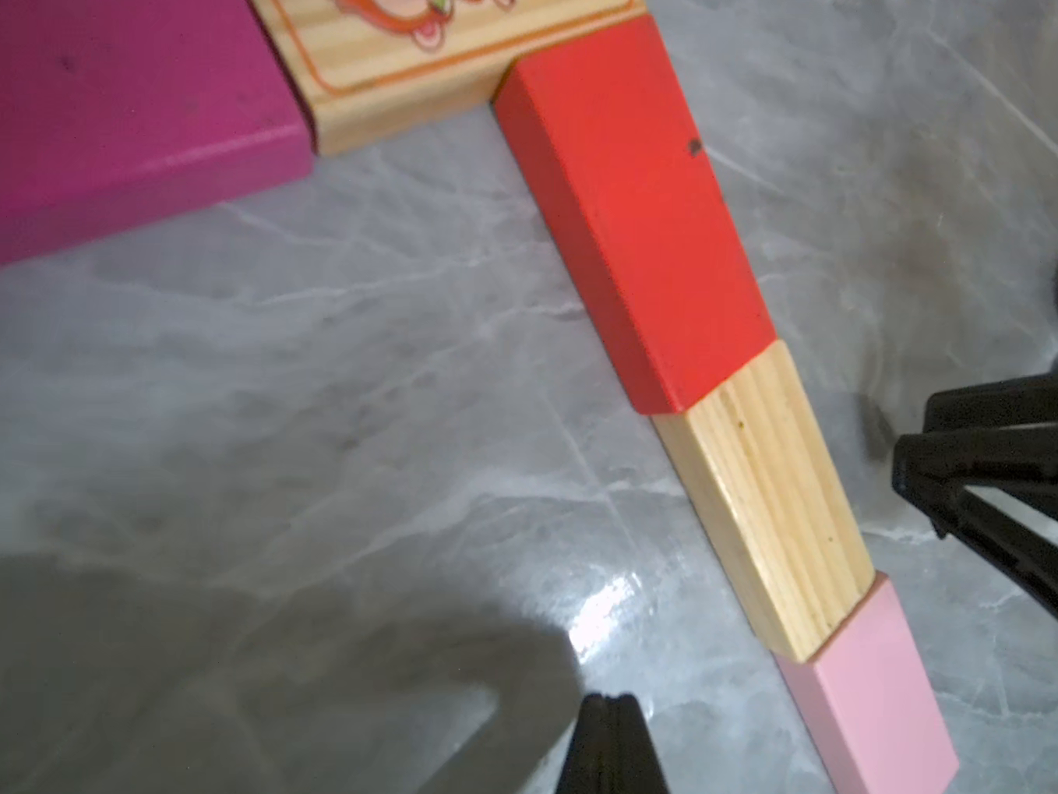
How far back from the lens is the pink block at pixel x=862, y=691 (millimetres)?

121 millimetres

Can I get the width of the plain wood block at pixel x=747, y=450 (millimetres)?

31 millimetres

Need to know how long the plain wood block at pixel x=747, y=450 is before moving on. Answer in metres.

0.06 metres

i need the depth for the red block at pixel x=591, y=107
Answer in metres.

0.09 metres

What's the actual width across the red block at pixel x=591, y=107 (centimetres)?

3 centimetres

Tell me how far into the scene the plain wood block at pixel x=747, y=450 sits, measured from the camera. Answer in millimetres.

105 millimetres

